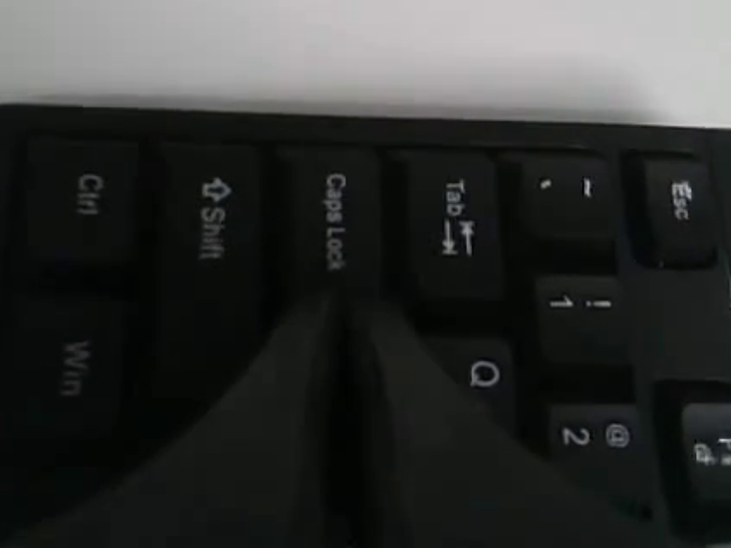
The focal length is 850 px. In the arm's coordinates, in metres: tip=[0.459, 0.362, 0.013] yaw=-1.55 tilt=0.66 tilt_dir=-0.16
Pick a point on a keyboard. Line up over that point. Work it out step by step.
Keyboard: pixel (102, 263)
Spot straight below the gripper: (317, 396)
Offset right in the image: about -0.035 m
Offset up in the image: about 0.018 m
Image right, in the arm's axes = (cos(yaw), sin(yaw)) = (cos(-1.55), sin(-1.55)) = (0.021, -1.000)
Image up, in the arm's axes = (-sin(yaw), cos(yaw)) = (1.000, 0.021)
Move = offset right * image right + offset up * image up = -0.035 * (0.021, -1.000) + 0.018 * (1.000, 0.021) = (0.017, 0.035) m
Goal = tip + move = (0.459, 0.362) + (0.017, 0.035) = (0.476, 0.397) m
Distance to move = sqrt(0.017^2 + 0.035^2) = 0.039 m
Lined up to begin with (within 0.02 m)? 0.039 >= 0.02, so no
